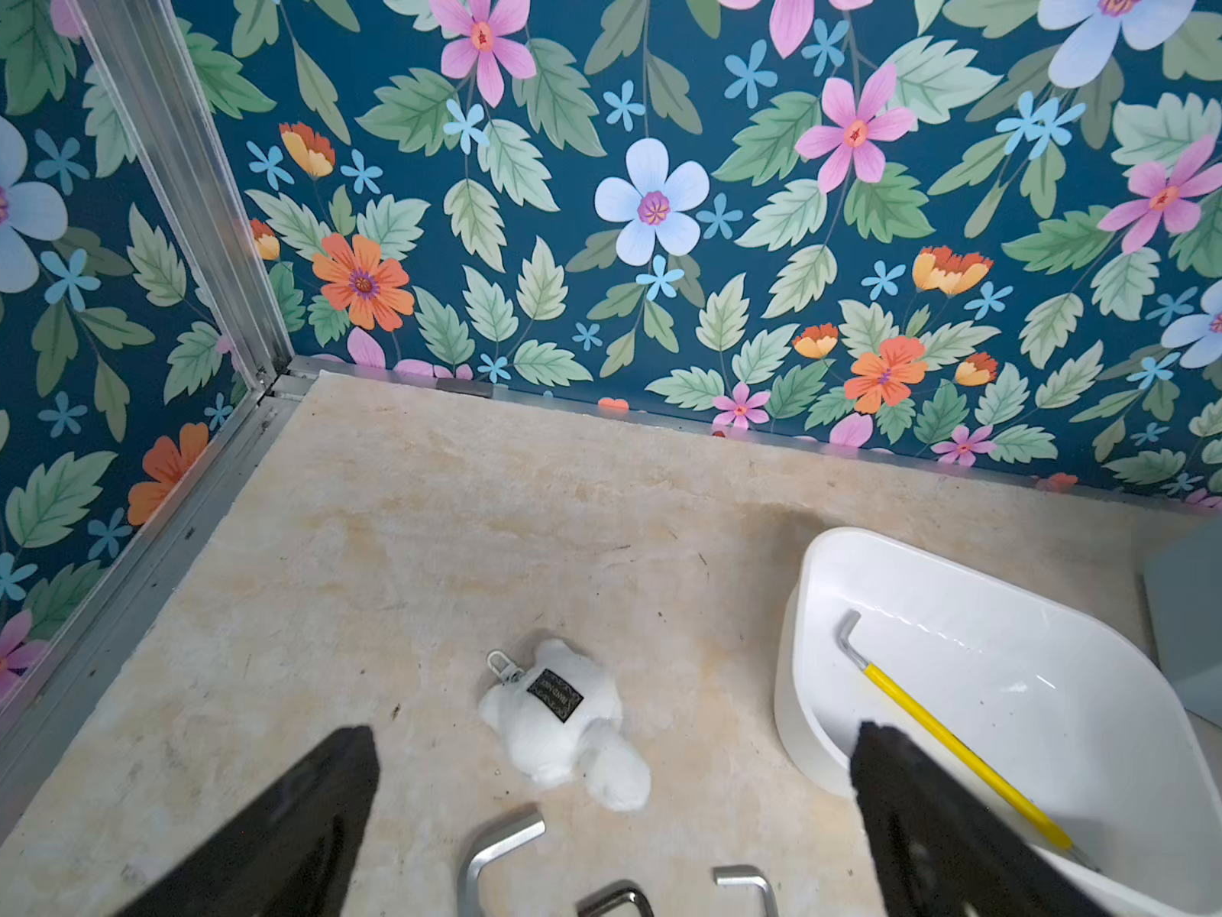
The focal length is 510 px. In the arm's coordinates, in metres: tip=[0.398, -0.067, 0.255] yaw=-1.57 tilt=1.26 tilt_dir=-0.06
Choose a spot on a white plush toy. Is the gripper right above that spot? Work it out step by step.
White plush toy: at (566, 730)
Going straight down, the gripper lands at: (551, 914)
Gap right in the image ~ -0.001 m
Gap up in the image ~ 0.069 m
Image right, in the arm's axes = (cos(yaw), sin(yaw)) = (cos(-1.57), sin(-1.57)) = (0.001, -1.000)
Image up, in the arm's axes = (-sin(yaw), cos(yaw)) = (1.000, 0.001)
Move = gap right * image right + gap up * image up = -0.001 * (0.001, -1.000) + 0.069 * (1.000, 0.001) = (0.069, 0.001) m
New position = tip + move = (0.398, -0.067) + (0.069, 0.001) = (0.467, -0.066) m
Distance to move = sqrt(0.069**2 + 0.001**2) = 0.069 m
Lined up (within 0.02 m)? 0.069 >= 0.02, so no
